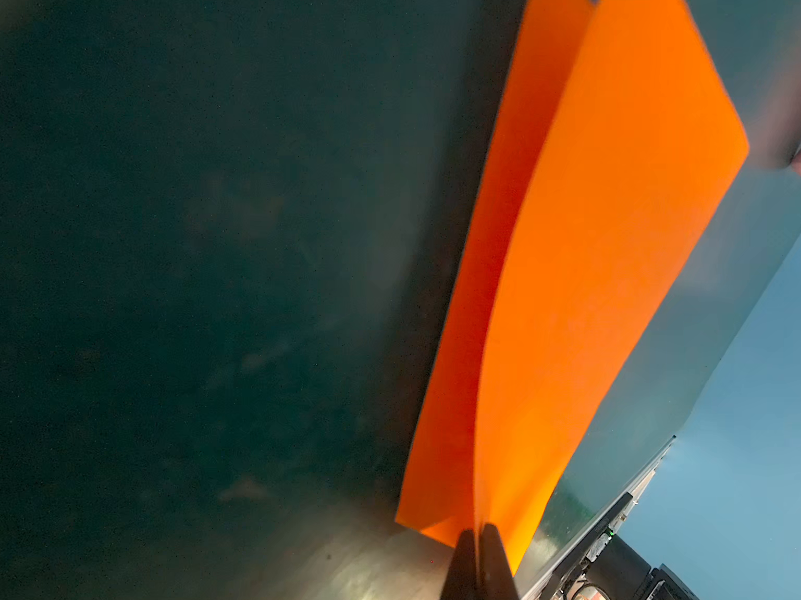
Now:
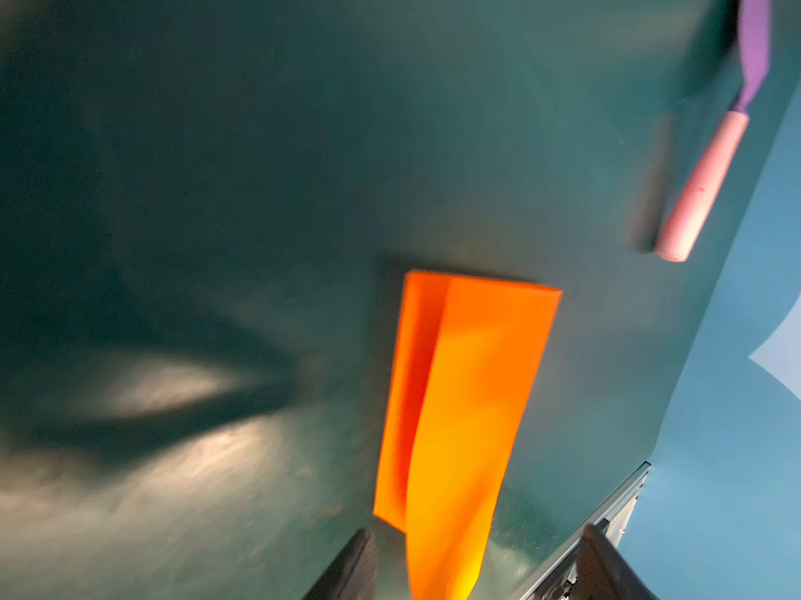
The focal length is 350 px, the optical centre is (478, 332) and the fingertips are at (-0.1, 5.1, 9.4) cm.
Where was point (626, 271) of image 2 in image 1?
[752, 189]
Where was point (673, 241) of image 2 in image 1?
out of view
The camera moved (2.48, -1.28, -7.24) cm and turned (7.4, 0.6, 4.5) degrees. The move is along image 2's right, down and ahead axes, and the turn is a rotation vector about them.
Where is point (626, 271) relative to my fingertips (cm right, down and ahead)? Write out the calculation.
In image 1: (752, 189)
Lens distortion: small
Without the rotation = (752, 189) rotated by (-7.4, -0.6, -4.5) degrees = (724, 221)
Parallax in x = 724 - 626 = 98 px
Pixels from centre = 724 - 478 = 246 px
Depth = (focal length * move right - pixels from centre * move ahead) / parallax = (350 * 2.48 - 246 * (-7.24)) / 98 = (868 - (-1781.04)) / 98 = 2649.04 / 98 = 27.0 cm
Right of the camera ~ 11.4 cm
Down from the camera ~ -4.4 cm
Offset = (right, down, depth) - fingertips = (11.4, -4.4, 27.0) - (-0.1, 5.1, 9.4) = (11.5, -9.5, 17.6) cm
Between the fingers? no
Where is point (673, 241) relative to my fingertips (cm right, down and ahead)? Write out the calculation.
In image 1: out of view, so can't triangulate
Estimated depth ~ 27.0 cm
Right of the camera ~ 15.1 cm
Down from the camera ~ -6.6 cm
Offset = (right, down, depth) - fingertips = (15.1, -6.6, 27.0) - (-0.1, 5.1, 9.4) = (15.2, -11.7, 17.6) cm
Between the fingers? no
